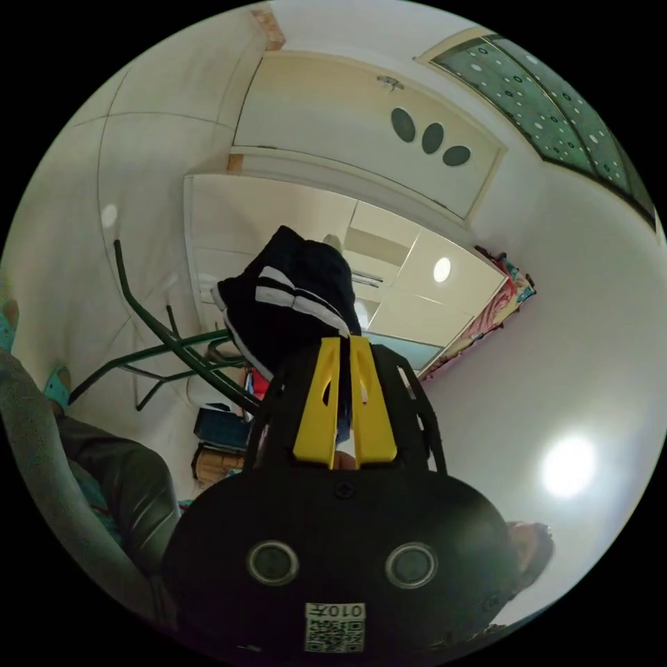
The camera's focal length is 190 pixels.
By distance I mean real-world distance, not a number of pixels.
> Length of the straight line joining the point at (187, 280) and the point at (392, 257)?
172 cm.
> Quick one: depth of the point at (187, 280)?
135 cm.
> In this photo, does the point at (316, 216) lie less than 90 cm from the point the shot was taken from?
No.
